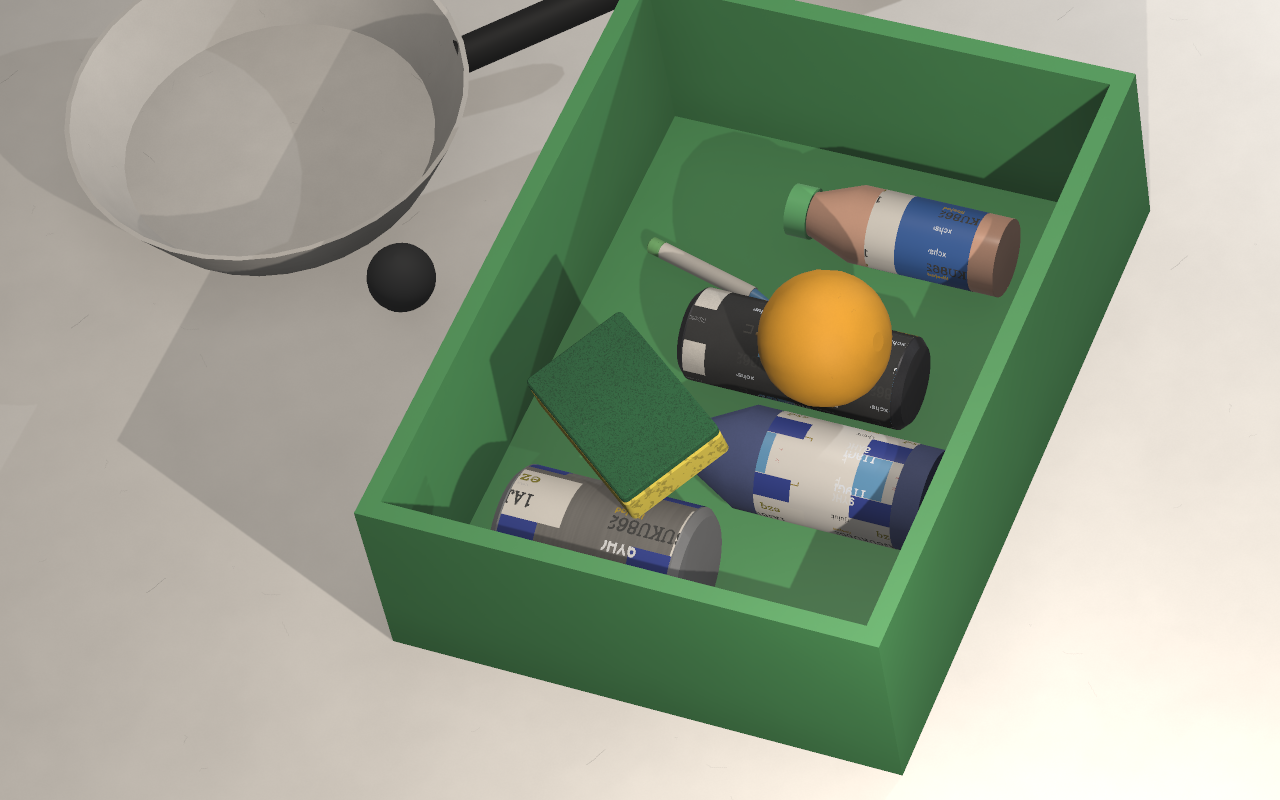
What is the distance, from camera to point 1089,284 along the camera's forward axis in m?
3.093

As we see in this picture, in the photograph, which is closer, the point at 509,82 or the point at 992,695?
the point at 992,695

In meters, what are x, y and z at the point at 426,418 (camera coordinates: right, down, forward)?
(-0.115, 0.010, 3.011)

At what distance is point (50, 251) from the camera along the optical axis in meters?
3.273

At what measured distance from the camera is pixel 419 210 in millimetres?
3253

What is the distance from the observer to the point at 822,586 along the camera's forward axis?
304.7 centimetres

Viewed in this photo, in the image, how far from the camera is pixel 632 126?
3203mm

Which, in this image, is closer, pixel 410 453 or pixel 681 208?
pixel 410 453

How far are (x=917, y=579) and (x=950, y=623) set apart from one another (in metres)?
0.084

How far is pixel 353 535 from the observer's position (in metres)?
3.117

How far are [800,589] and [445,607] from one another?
0.195 meters

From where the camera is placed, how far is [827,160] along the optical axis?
3.229 metres

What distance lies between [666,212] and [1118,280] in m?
0.268

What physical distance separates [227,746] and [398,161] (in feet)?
1.343

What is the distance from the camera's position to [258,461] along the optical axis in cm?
315.8

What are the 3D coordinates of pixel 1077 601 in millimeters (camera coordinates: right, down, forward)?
(236, 109, 3021)

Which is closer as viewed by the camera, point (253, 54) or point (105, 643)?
point (105, 643)
